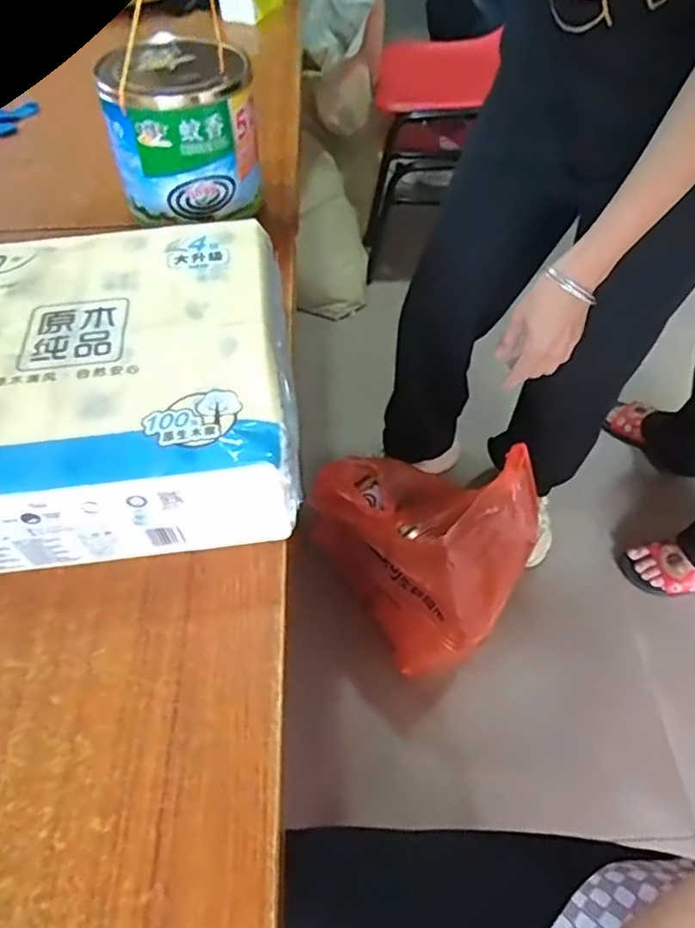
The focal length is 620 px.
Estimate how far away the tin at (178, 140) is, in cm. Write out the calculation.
Edges: (167, 31), (167, 224)
Physical span ≈ 19.6 cm
Span in the image = 224 - 31 = 193 px
Depth = focal length * physical span / span in the image = 620 * 19.6 / 193 = 63.0 cm
